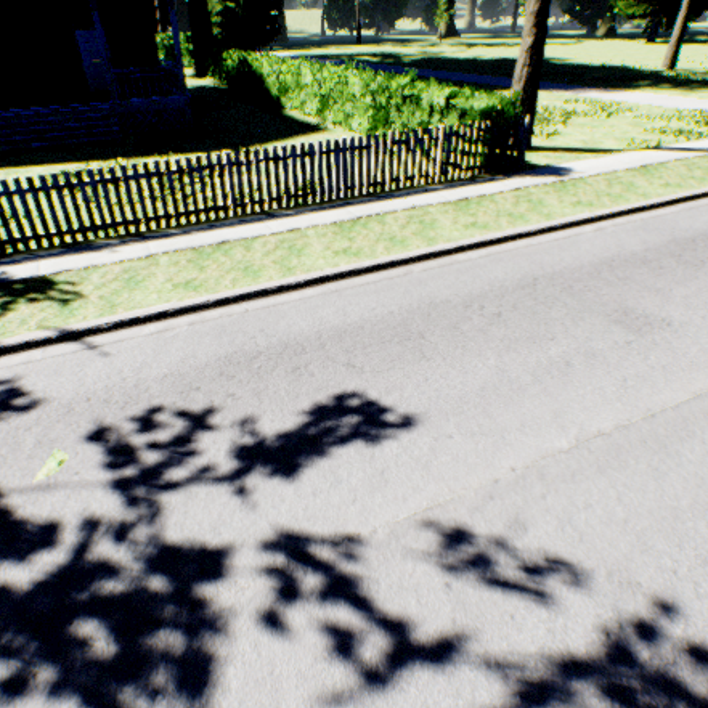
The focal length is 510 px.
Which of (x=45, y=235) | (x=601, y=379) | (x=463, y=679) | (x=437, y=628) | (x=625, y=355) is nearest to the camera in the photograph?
(x=463, y=679)

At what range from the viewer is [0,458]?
473cm

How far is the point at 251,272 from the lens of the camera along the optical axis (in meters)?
8.02

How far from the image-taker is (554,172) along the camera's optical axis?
42.2 ft

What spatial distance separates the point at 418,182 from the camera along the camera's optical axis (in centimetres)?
1210

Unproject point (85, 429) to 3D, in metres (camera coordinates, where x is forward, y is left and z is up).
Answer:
(5.09, 2.74, -0.77)

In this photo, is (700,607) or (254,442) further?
(254,442)

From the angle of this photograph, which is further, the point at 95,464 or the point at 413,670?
the point at 95,464

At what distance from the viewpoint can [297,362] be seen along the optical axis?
6.12 m

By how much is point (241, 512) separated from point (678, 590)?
3268 millimetres

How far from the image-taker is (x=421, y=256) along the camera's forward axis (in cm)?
862

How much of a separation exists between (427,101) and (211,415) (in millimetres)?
11455

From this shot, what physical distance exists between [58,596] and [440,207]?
9.32m

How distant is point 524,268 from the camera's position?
27.4 ft

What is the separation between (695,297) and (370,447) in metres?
5.57

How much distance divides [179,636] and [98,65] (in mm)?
24535

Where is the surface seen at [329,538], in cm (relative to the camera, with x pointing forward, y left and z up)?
(404, 20, -145)

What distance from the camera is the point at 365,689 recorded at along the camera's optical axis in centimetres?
314

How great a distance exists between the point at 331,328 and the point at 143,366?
7.86ft

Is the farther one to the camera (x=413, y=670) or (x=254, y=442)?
(x=254, y=442)

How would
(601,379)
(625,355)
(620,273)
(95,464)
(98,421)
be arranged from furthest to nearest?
(620,273) → (625,355) → (601,379) → (98,421) → (95,464)

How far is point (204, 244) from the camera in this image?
29.6 ft

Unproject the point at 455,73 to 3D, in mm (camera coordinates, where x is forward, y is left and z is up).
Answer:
(34722, -6634, 18751)
